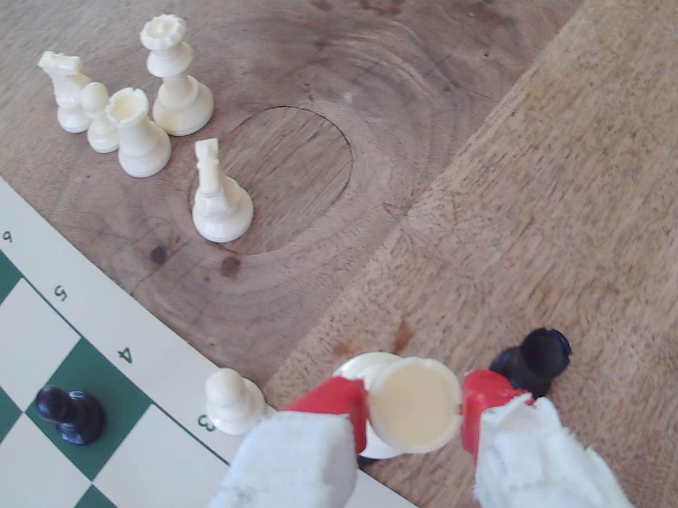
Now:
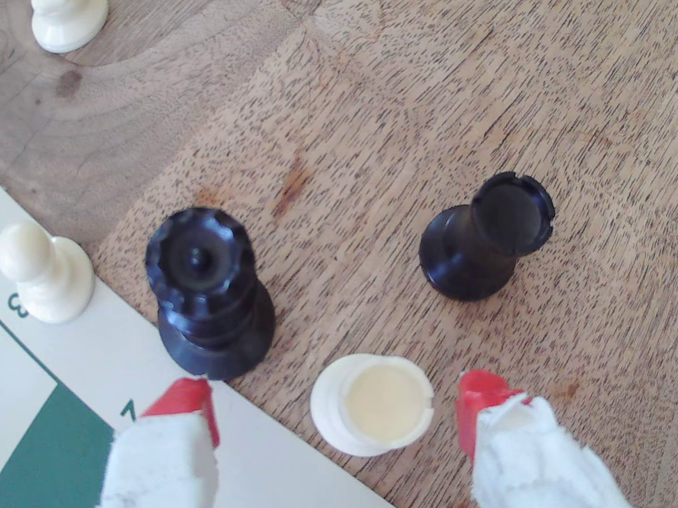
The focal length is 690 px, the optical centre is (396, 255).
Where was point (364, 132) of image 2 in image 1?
[447, 300]
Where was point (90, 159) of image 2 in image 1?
[255, 323]
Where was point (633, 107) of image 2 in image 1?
[636, 262]
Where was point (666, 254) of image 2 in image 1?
[660, 365]
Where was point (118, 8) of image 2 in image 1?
[261, 208]
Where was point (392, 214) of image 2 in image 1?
[468, 355]
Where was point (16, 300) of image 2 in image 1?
[204, 419]
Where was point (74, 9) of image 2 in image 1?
[232, 213]
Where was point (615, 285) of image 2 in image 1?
[622, 390]
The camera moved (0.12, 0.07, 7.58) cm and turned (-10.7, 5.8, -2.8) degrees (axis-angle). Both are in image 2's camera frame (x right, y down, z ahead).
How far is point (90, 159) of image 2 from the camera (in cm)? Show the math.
Match in image 1: (255, 323)
Lens distortion: too large to triangulate
Depth ~ 14.3 cm
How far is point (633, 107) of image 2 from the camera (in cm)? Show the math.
Match in image 1: (636, 262)
Lens distortion: too large to triangulate
Depth ~ 17.2 cm
